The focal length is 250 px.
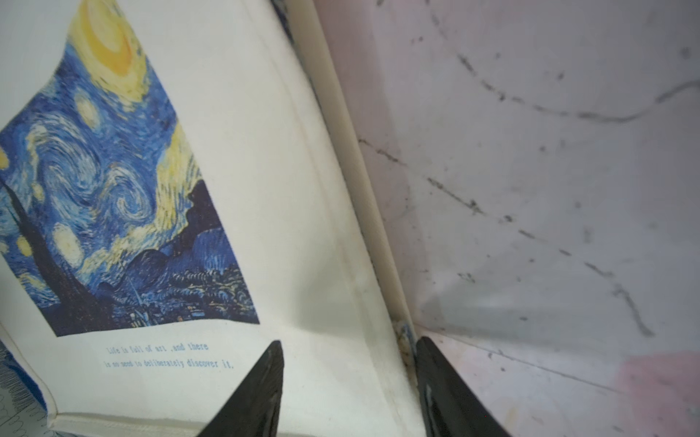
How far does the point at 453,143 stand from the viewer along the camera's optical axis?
7.7 centimetres

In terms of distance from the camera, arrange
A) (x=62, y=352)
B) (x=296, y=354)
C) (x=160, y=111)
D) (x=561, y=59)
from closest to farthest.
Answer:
(x=561, y=59) < (x=160, y=111) < (x=296, y=354) < (x=62, y=352)

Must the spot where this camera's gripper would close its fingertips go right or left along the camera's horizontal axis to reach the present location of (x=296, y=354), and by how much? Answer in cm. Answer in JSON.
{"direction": "left", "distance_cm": 2.6}

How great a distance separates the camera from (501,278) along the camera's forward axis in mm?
86

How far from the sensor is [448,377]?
73 millimetres

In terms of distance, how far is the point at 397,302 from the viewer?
0.333 feet

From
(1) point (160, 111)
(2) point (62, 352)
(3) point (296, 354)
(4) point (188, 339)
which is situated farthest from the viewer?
(2) point (62, 352)

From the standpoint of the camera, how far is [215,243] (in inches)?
4.43

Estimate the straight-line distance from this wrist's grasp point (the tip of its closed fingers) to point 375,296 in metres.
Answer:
0.023

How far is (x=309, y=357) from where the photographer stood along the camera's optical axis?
120 millimetres

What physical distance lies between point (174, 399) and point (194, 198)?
147mm

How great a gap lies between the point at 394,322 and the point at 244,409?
0.061 m

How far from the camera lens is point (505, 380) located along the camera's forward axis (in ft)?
0.322

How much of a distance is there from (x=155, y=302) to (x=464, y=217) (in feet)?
0.557

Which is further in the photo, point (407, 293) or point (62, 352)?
point (62, 352)

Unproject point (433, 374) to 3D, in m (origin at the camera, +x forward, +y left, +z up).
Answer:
(0.077, -0.027, -0.047)

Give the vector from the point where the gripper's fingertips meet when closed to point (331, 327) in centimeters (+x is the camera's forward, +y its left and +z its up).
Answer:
(1.6, 0.8, 0.3)

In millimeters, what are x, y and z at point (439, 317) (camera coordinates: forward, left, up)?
(100, -38, -39)

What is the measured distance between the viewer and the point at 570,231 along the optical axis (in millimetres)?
74

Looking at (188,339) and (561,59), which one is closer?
(561,59)

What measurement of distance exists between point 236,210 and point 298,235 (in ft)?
0.092

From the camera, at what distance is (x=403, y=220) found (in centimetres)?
9.1

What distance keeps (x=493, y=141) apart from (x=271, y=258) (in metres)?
0.092

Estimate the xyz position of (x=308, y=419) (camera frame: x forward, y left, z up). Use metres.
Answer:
(0.132, 0.020, -0.103)

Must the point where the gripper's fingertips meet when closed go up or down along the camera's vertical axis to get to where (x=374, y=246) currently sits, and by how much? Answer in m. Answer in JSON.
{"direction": "up", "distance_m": 0.039}

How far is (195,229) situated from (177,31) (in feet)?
0.239
